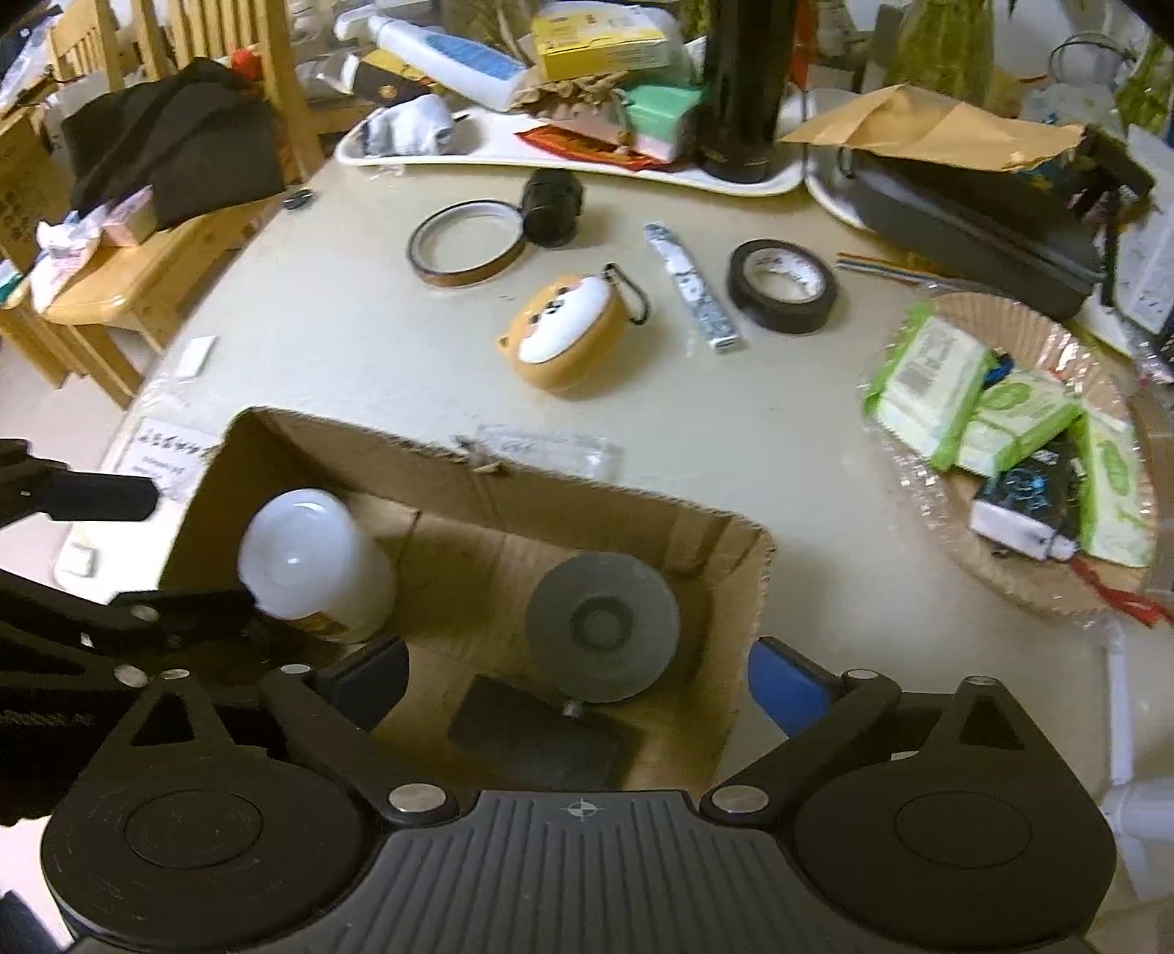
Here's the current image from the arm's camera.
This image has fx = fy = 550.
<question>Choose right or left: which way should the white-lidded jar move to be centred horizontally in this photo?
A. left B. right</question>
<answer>B</answer>
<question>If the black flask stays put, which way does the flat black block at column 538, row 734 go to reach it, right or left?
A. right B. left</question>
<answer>A</answer>
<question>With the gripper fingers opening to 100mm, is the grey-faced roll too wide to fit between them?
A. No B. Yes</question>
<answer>A</answer>
